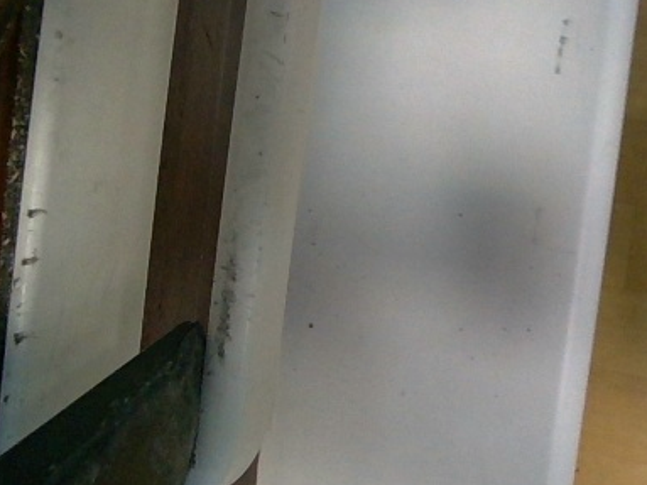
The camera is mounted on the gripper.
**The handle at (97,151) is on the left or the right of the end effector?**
left

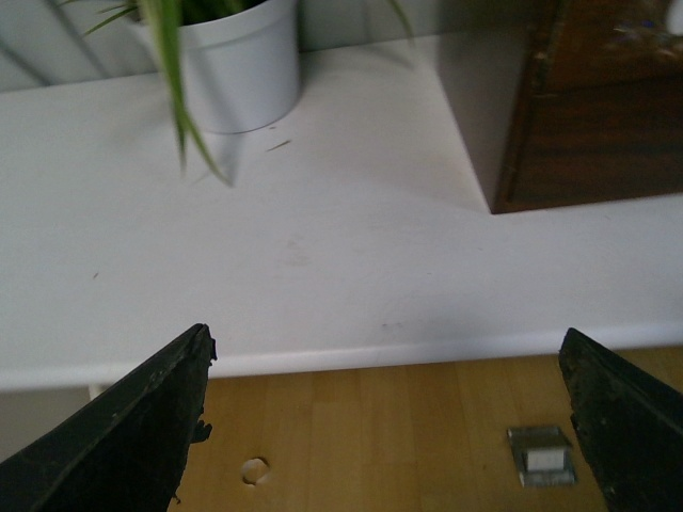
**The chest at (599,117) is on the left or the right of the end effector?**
right

